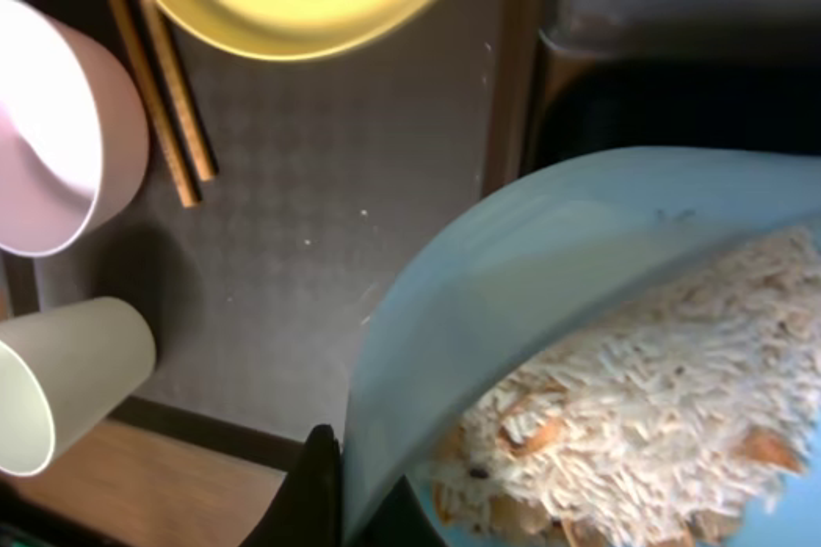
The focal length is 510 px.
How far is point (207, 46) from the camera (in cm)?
23.7
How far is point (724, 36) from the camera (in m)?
0.163
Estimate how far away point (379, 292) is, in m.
0.239
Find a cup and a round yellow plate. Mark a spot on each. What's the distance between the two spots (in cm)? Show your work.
Cup: at (39, 370), depth ≈ 22.7 cm
Round yellow plate: at (273, 30), depth ≈ 22.0 cm
Offset in the image plane ≈ 18.3 cm
Depth offset = 22.7 - 22.0 = 0.7 cm
Straight-line distance = sqrt(offset in the image plane^2 + depth offset^2) = sqrt(18.3^2 + 0.7^2) = 18.3 cm
